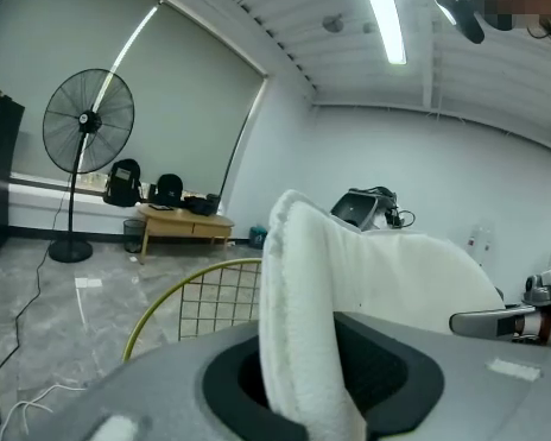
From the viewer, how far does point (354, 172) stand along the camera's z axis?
7.663ft

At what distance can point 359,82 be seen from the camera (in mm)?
2032

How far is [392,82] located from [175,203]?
10.058ft

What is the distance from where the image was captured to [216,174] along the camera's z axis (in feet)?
7.92

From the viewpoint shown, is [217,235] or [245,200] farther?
[245,200]

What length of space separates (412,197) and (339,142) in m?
1.39

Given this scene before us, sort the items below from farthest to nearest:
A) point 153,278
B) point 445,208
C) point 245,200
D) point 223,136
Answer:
point 245,200, point 223,136, point 445,208, point 153,278

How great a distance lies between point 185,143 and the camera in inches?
78.64

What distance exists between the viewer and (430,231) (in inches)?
64.08

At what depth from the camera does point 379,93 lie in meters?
2.02

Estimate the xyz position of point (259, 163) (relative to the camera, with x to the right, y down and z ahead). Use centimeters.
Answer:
(-24.2, -81.4, 255.7)

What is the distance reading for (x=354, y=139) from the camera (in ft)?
7.77

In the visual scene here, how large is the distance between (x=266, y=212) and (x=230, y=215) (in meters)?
0.63

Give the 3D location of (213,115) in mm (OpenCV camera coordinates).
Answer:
(-809, -1280, 2080)

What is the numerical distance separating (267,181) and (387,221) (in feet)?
6.37

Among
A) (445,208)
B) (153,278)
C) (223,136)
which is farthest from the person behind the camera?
(223,136)

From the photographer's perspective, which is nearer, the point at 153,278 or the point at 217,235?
the point at 153,278

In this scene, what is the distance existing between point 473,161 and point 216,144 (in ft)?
10.70

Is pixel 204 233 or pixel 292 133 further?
pixel 292 133

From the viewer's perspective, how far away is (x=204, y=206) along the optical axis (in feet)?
6.52

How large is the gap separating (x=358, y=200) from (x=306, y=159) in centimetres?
182.4

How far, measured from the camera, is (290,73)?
2.25 m

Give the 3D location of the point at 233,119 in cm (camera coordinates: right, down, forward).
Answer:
(-59.8, -133.4, 226.7)
